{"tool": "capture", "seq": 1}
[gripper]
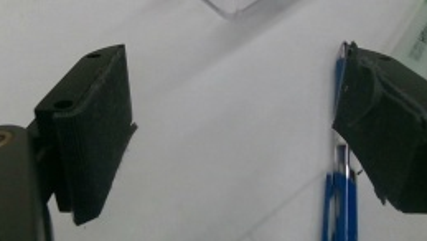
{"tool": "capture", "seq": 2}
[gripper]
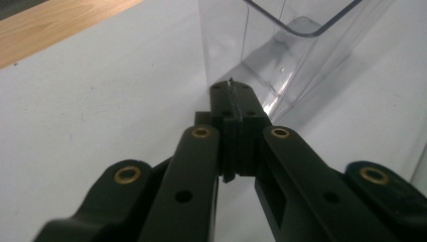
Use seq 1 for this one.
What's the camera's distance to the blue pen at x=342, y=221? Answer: approx. 0.173 m
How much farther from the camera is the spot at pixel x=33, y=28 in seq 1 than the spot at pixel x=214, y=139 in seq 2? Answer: 0.152 m
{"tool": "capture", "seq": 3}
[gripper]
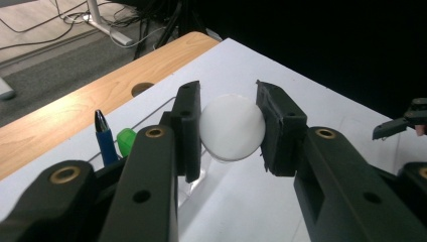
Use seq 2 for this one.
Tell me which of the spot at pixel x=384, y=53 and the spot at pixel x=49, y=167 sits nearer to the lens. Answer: the spot at pixel x=49, y=167
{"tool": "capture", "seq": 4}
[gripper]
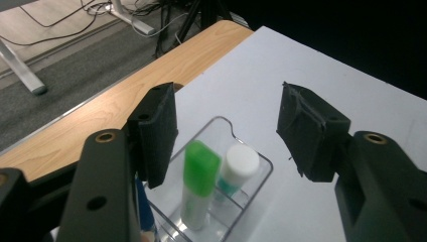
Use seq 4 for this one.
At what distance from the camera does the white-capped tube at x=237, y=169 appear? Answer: approx. 0.159 m
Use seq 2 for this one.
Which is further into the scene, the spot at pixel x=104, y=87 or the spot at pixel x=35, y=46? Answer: the spot at pixel x=35, y=46
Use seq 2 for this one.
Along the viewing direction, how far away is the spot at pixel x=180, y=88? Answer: approx. 0.182 m
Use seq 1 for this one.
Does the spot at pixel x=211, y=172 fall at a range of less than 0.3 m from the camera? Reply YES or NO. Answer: YES
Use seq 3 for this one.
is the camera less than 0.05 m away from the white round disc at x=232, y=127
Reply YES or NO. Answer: NO
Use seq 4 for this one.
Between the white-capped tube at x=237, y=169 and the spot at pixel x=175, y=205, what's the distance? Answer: approx. 0.109 m
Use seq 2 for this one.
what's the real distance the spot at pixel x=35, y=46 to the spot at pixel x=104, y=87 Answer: approx. 0.118 m
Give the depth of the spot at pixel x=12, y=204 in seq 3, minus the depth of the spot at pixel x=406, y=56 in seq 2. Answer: 0.044 m
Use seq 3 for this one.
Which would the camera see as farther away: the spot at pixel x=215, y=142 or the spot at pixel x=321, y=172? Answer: the spot at pixel x=215, y=142
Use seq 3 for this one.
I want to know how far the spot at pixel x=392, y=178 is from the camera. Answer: approx. 0.070 m
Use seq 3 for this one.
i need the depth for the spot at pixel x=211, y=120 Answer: approx. 0.101 m
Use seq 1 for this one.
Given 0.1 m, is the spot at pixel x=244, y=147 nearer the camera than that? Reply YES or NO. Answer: NO
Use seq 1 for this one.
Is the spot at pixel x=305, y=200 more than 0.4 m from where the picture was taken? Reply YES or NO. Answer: NO
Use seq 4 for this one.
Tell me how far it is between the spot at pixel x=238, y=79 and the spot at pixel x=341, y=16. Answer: approx. 0.842 m
